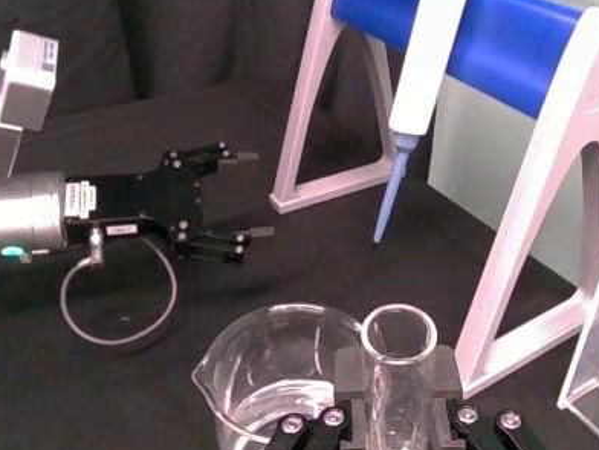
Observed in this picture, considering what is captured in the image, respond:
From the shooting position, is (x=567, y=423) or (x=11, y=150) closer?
(x=11, y=150)

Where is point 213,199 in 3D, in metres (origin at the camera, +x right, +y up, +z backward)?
(-0.093, 0.028, -0.668)

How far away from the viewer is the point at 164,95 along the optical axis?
0.889 meters

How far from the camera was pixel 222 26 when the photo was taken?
877 mm

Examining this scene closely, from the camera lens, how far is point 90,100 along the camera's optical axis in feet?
2.763

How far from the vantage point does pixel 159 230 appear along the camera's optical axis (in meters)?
0.462

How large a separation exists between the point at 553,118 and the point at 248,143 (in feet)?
1.590

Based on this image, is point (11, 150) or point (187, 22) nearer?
point (11, 150)

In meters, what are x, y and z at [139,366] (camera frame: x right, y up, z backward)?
(-0.121, -0.107, -0.481)

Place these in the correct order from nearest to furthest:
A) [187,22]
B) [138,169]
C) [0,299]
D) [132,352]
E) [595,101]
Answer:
[595,101], [132,352], [0,299], [138,169], [187,22]

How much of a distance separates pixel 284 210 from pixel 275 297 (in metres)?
0.130

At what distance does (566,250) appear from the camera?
919 mm

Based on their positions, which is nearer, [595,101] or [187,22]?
[595,101]

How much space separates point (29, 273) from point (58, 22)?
0.361 m

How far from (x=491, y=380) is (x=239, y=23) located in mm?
643

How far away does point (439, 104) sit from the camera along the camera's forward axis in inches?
41.70

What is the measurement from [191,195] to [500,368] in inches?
10.60

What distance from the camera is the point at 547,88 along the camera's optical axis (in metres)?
0.356

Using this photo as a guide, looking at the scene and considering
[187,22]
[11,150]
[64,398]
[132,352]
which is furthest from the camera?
[187,22]

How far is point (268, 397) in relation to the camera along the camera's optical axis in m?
0.397

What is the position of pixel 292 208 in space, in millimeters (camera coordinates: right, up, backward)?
(-7, 18, -649)

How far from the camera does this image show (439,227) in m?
0.625

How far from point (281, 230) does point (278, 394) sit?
248 mm
